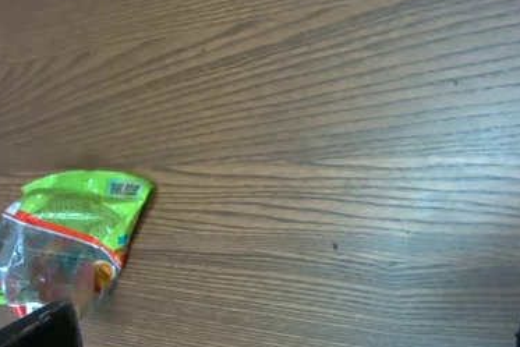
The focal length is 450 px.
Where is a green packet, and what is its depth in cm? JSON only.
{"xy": [56, 250], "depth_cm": 37.7}
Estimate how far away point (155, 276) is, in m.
0.395
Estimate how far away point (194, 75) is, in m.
0.397
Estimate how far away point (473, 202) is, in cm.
29.7
